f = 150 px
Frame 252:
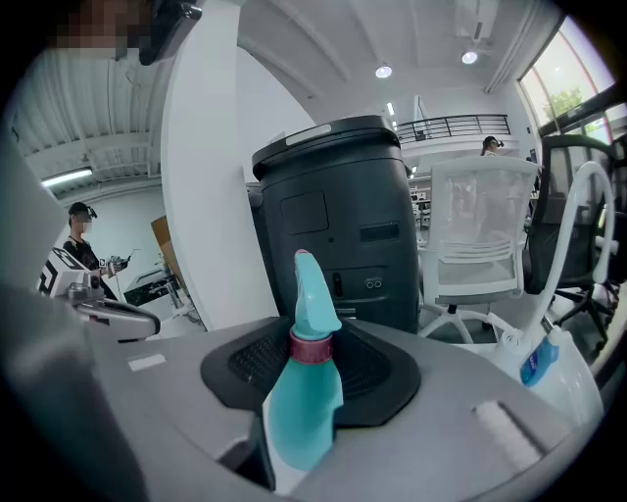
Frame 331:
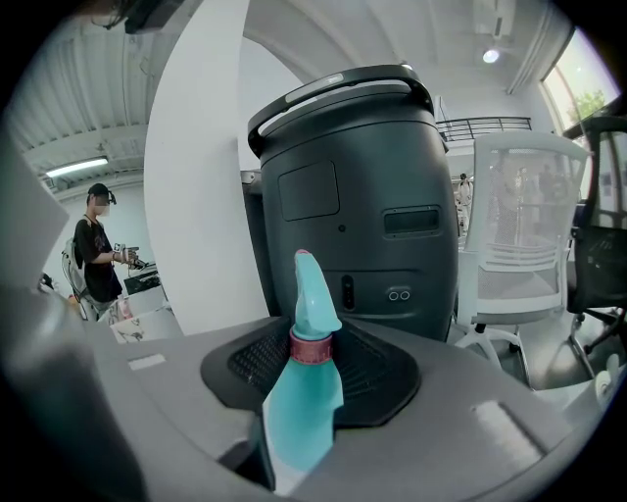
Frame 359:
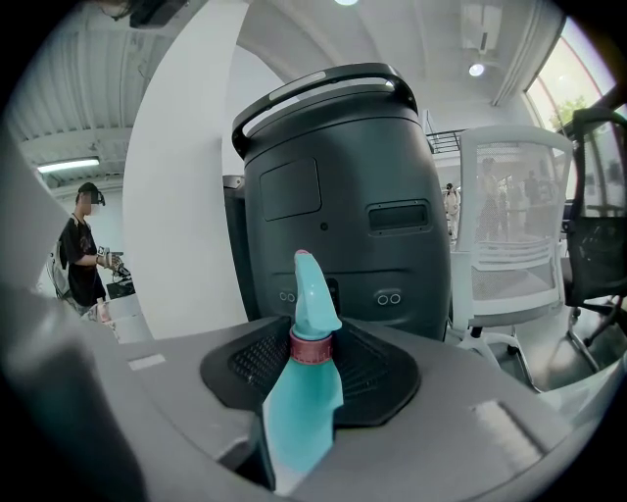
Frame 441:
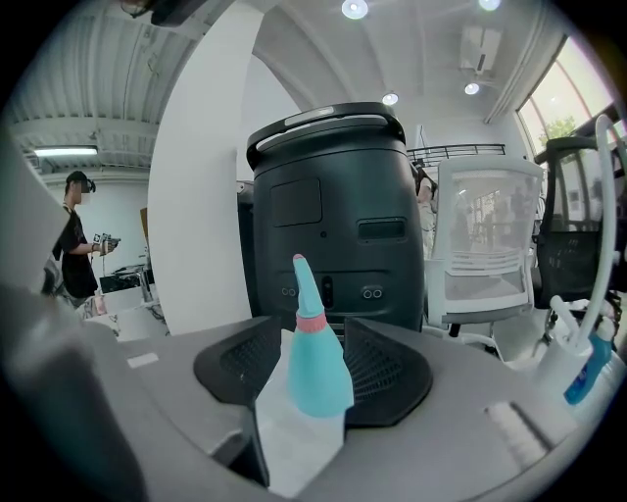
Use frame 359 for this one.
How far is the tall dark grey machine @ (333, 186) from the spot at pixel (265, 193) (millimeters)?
172 mm.
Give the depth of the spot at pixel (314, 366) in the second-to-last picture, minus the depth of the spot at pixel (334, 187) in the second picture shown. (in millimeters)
-217 mm.
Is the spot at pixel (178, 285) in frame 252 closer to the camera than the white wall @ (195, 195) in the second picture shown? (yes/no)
No.
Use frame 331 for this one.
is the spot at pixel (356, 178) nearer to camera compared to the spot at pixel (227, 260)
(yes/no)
Yes.
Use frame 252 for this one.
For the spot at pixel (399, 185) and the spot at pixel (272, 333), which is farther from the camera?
The spot at pixel (399, 185).
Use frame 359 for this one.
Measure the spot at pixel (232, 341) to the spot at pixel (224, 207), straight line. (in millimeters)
383 mm.
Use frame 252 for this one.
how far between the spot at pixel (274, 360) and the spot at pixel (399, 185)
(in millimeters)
476 mm.
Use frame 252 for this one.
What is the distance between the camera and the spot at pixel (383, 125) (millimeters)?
299 mm.
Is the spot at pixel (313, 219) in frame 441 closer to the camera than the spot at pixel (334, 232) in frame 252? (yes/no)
Yes.
